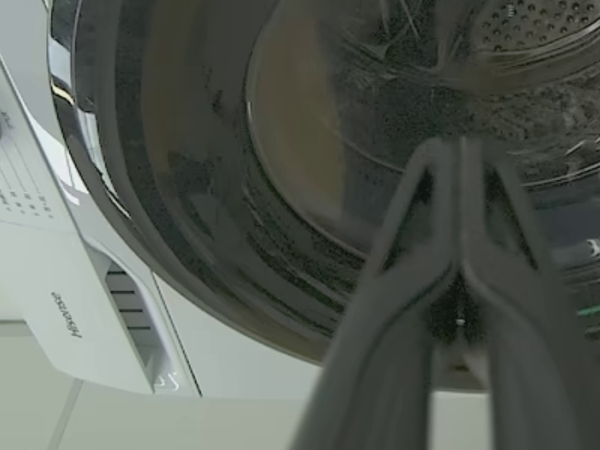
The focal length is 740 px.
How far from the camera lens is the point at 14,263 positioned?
0.57 m

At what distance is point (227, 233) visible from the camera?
473mm

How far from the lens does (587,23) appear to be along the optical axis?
39.4 centimetres

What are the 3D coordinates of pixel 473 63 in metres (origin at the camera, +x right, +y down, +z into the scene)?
(0.102, -0.096, 0.428)

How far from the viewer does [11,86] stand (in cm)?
45.8

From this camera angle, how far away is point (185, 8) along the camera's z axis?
347 millimetres

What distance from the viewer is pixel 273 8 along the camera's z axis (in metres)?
0.35

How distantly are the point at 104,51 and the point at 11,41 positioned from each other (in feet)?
0.31

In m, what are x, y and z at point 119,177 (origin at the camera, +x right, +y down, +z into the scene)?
(-0.096, -0.028, 0.429)

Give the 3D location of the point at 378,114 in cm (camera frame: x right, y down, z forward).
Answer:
(4.7, -6.8, 45.4)

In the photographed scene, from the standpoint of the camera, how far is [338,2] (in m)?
0.37

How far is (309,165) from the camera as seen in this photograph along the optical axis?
464 millimetres

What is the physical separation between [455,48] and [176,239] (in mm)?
201

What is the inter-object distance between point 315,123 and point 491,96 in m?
0.11

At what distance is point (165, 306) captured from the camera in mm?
567
